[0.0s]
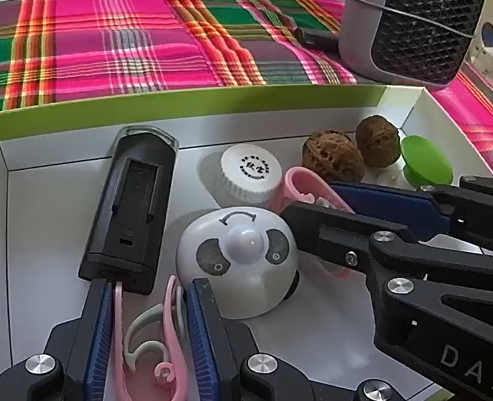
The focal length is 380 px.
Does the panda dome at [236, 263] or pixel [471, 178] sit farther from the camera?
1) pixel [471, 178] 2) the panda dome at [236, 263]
1
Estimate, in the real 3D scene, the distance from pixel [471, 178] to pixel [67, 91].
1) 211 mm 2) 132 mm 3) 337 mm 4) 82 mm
1
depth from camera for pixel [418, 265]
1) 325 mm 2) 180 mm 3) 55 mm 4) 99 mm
4
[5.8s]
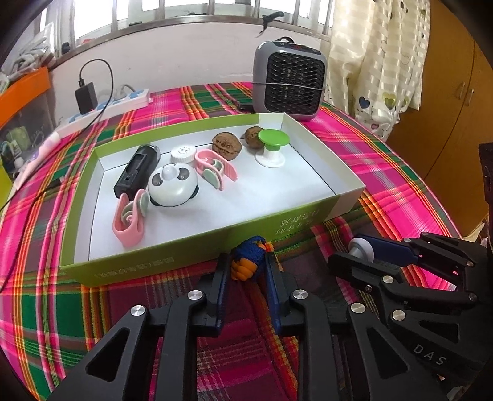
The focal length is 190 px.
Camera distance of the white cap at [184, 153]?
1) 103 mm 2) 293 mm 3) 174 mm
3
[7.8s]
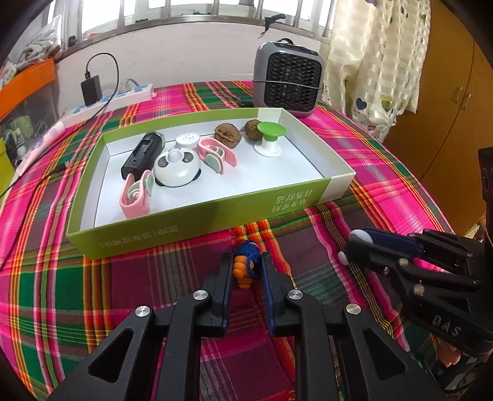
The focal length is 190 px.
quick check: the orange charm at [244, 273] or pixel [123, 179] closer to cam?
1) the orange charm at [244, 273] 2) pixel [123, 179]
1
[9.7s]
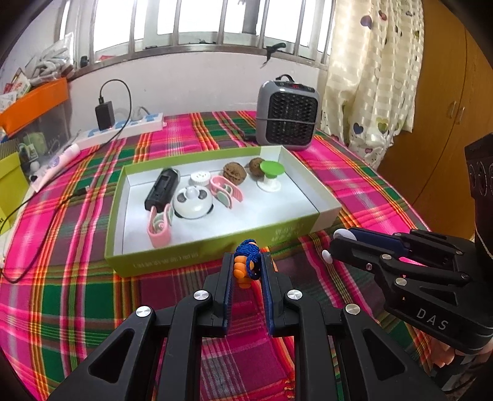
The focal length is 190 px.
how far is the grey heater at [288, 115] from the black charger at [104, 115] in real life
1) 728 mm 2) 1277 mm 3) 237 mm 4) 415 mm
4
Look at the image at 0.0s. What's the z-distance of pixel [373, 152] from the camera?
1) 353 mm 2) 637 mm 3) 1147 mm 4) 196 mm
4
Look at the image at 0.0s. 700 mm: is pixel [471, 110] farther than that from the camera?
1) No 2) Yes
1
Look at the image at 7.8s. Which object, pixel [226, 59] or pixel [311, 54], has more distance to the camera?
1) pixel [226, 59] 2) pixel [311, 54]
1
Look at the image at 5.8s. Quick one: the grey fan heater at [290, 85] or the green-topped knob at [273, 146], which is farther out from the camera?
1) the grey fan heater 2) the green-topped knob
1
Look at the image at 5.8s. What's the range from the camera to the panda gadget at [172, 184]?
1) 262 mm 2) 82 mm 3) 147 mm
3
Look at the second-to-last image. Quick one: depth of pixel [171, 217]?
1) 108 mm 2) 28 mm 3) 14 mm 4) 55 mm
1
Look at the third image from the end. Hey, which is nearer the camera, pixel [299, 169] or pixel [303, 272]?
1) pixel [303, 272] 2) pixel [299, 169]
1
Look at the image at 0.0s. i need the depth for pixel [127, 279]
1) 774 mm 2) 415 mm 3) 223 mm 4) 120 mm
4
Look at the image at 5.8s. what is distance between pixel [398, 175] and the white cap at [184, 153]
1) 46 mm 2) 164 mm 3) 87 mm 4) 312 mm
4
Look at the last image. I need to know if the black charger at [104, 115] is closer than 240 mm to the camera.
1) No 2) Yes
1
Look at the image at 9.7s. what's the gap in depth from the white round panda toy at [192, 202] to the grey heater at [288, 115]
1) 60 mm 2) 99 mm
2
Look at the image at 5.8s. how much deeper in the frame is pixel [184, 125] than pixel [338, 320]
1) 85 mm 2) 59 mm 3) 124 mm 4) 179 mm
3
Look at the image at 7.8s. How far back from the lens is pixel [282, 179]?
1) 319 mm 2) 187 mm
2
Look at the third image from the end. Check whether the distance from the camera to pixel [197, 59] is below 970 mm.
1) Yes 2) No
1
